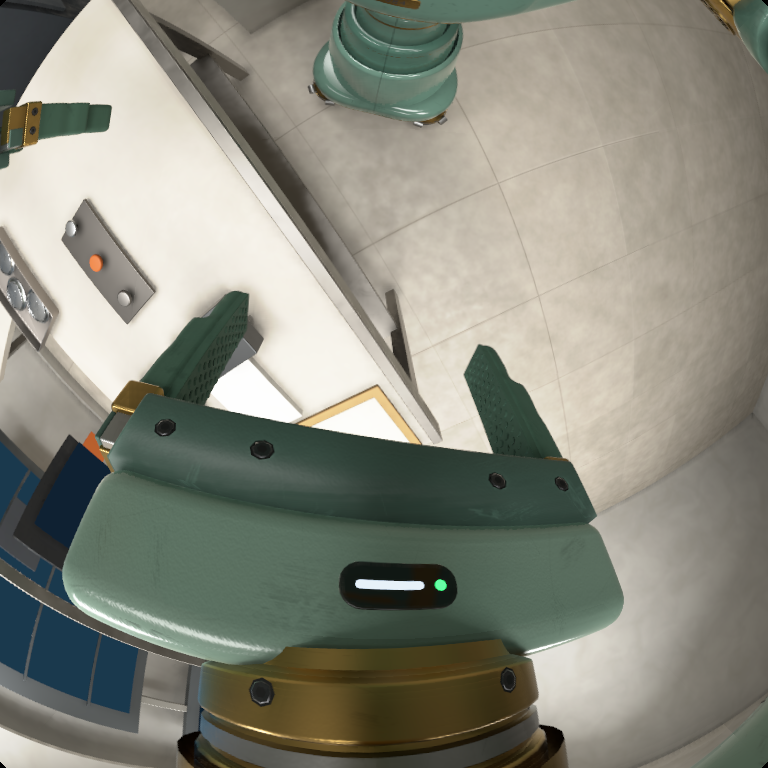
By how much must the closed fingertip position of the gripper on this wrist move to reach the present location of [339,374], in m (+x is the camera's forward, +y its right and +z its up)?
(0.500, -0.080, -0.004)

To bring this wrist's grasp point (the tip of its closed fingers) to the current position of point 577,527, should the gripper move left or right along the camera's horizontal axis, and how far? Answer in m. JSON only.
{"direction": "right", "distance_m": 0.054}

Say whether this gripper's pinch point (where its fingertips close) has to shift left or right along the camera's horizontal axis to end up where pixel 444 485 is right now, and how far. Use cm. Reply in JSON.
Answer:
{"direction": "right", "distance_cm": 2.2}

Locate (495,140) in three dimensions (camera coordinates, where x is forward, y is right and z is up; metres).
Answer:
(1.005, 0.452, 0.988)

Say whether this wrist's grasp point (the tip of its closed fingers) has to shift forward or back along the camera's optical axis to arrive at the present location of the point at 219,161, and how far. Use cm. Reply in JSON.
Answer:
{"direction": "forward", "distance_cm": 23.0}

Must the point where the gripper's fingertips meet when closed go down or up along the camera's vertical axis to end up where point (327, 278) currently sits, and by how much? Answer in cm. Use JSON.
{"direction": "up", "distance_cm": 15.2}

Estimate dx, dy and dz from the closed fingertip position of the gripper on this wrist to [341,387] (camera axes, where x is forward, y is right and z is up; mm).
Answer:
(521, -79, -30)

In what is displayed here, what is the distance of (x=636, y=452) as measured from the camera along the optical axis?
2.422m

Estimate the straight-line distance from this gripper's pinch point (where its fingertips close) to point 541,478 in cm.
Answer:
10.4

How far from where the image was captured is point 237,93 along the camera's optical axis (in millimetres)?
599

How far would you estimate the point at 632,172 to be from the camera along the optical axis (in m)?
1.015

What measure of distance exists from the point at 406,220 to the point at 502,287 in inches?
21.87

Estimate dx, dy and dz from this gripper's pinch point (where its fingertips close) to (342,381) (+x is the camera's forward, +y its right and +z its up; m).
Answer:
(0.512, -0.076, -0.018)

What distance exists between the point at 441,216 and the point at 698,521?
13.848ft

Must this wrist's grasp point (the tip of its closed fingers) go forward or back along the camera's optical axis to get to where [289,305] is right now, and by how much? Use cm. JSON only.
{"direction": "forward", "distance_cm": 40.0}

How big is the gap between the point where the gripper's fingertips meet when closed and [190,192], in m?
0.495

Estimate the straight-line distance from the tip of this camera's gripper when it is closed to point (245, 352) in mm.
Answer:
434

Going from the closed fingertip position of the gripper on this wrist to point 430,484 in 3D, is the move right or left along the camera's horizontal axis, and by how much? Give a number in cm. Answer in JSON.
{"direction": "right", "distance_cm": 1.9}

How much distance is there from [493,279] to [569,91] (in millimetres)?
1003

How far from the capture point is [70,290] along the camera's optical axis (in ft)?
1.521
